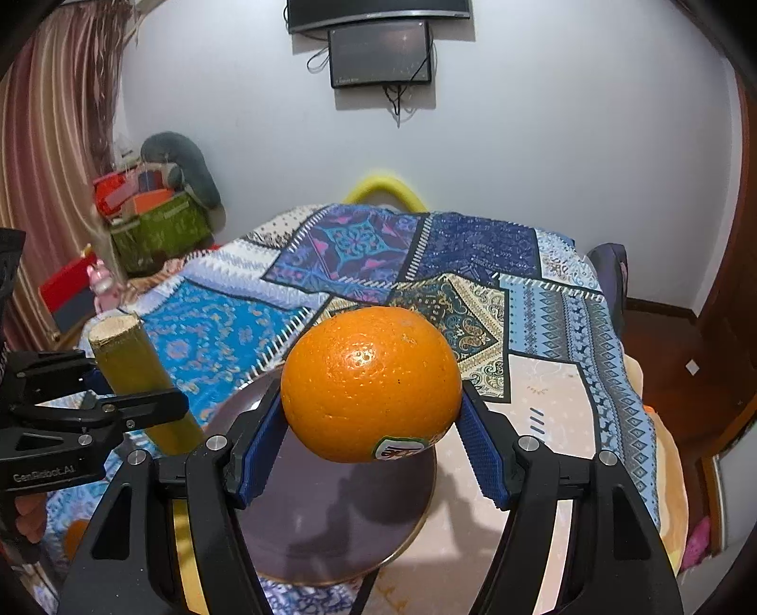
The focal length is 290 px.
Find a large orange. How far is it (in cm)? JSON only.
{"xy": [372, 383], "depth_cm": 8.5}
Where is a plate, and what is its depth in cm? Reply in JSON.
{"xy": [331, 530], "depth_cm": 16.1}
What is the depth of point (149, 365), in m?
0.134
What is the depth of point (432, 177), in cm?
111.0
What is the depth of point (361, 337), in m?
0.093
